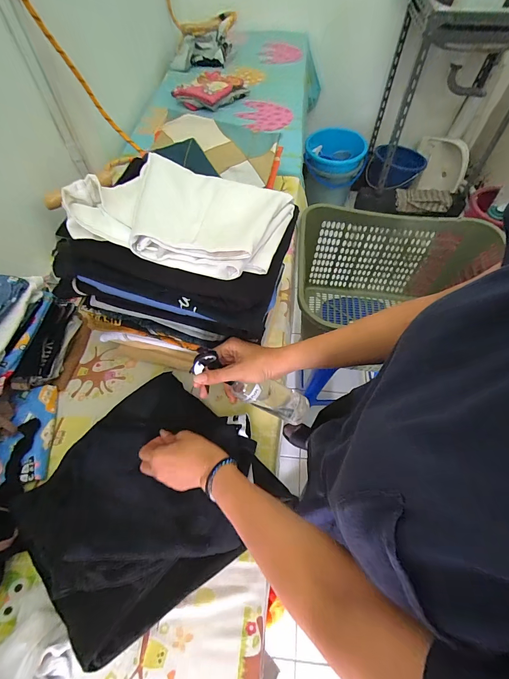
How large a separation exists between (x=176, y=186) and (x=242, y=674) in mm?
644

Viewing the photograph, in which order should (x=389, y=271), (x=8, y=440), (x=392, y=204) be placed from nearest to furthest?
(x=8, y=440) → (x=389, y=271) → (x=392, y=204)

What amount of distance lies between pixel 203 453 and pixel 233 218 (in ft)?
1.046

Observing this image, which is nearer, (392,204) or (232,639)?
(232,639)

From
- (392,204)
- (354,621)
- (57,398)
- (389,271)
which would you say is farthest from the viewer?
(392,204)

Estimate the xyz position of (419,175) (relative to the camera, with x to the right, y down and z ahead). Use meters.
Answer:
(0.966, -0.960, 1.819)

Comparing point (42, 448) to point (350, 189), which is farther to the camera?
point (350, 189)

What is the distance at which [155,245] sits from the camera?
39.6cm

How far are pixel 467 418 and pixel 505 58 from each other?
2.312 metres

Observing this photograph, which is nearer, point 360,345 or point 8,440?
point 360,345

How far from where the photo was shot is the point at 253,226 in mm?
411

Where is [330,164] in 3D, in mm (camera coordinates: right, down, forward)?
(432, -997, 1773)

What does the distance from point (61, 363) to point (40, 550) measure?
32.3 cm

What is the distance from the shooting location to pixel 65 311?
2.072ft

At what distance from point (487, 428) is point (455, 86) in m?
2.087

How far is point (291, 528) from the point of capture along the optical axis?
315 millimetres

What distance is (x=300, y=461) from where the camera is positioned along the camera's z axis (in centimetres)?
128.7

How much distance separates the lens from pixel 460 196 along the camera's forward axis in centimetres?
178.4

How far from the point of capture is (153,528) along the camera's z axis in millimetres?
446

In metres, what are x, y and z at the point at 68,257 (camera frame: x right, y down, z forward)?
(-0.255, -0.112, 0.426)

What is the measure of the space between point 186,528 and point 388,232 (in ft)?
3.019

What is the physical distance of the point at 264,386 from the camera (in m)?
0.465

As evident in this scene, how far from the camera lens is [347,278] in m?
1.087
